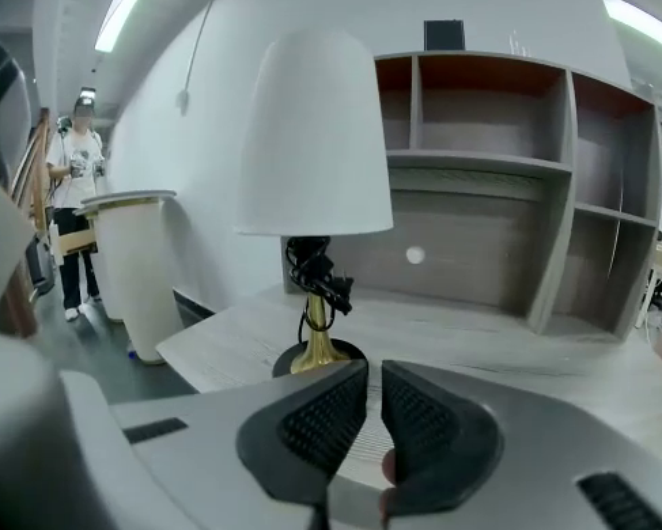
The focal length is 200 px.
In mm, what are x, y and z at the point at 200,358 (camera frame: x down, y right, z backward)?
(149, -218, -304)

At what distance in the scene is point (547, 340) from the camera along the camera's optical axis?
252 millimetres

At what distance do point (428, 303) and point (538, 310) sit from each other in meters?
0.253

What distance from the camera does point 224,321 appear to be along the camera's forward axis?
0.416m

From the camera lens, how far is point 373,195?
0.471ft

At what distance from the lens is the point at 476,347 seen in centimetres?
28.8

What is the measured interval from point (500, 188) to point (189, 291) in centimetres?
161.5

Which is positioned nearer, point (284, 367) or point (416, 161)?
point (284, 367)

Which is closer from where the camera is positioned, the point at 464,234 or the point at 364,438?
the point at 364,438

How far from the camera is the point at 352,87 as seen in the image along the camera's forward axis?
0.125 metres

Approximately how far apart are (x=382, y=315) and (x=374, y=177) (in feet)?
1.108

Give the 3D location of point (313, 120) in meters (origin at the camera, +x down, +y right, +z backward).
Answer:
(-0.098, -0.015, -0.124)

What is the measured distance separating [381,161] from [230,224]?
2.796ft

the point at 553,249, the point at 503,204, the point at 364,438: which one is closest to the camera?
the point at 364,438

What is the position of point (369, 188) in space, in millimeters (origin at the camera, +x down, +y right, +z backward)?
(-56, 26, -141)

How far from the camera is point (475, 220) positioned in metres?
0.398

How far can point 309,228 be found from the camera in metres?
0.133

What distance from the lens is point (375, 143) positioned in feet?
0.468

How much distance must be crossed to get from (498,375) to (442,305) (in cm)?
23.9

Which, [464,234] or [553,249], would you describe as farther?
[464,234]

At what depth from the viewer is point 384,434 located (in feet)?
0.589

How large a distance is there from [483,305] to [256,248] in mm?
793

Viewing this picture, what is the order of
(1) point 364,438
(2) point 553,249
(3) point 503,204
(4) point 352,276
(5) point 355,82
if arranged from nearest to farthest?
1. (5) point 355,82
2. (1) point 364,438
3. (2) point 553,249
4. (3) point 503,204
5. (4) point 352,276
